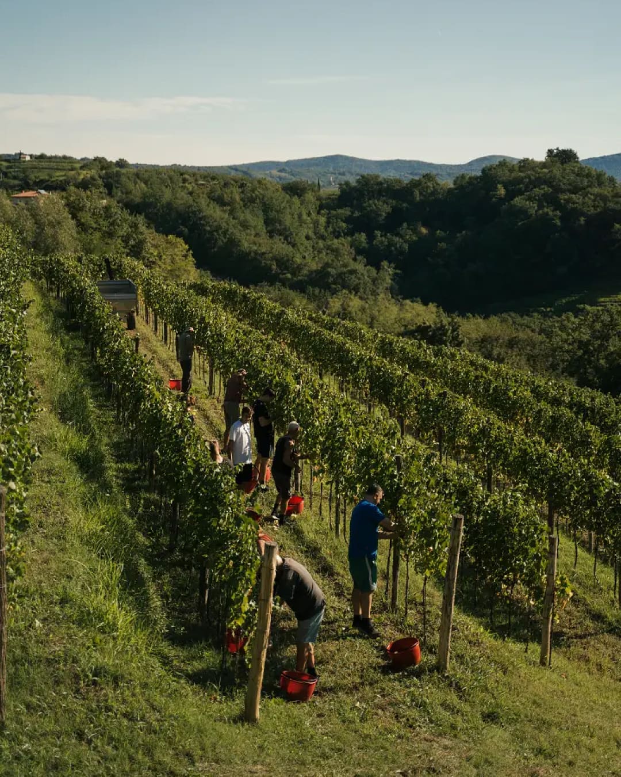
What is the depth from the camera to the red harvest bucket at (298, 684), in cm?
677.3
